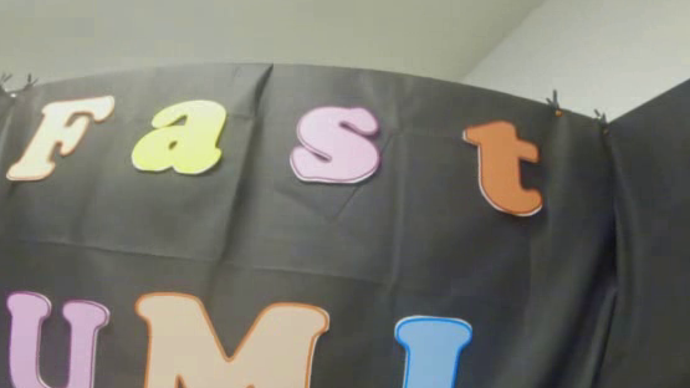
how far is pixel (317, 263) from pixel (432, 159) in real life
In cm, please. No need to be exact. Leave out the unit.
Answer: 37
How far away from the viewer does pixel (432, 159) sit? In cm, please. No need to be exact. Leave out the unit.
Answer: 87
Camera-to-pixel (71, 153) range? In cm, please. No need to be exact. Leave out the unit.
Answer: 78
Compute the norm of the vector from pixel (57, 379) to pixel (225, 192). In cm, please. No need to be exact. Leave out the unit.
Answer: 55
Between pixel (71, 153) and pixel (440, 281), what's the distance? In cm, please. No need to be exact. Leave out the unit.
Answer: 88
How far back from the lens is pixel (57, 379)? In cm, please. No need to be exact. Leave out the unit.
Answer: 54
In this photo, does pixel (435, 272) lie less than 58 centimetres from the point the shot was taken from? (yes/no)
Answer: no
In this picture, how far from the camera is pixel (440, 281)? In cm, please. No need to be exact. Leave out the unit.
Answer: 76
